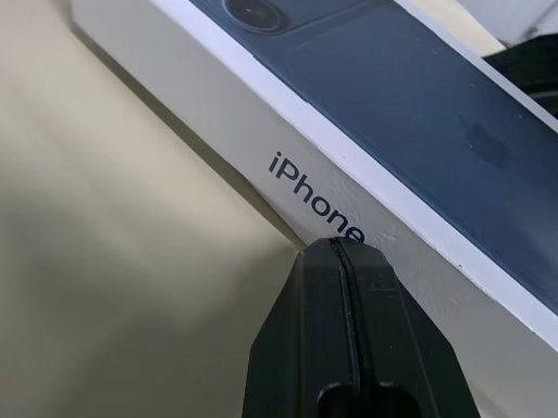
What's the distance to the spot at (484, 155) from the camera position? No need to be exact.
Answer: Roughly 11cm from the viewpoint.
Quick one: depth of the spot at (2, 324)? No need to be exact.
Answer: Its depth is about 8cm.
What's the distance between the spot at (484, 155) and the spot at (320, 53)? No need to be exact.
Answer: I'd say 5cm.
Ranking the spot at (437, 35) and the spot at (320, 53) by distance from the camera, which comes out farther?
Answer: Farther: the spot at (437, 35)
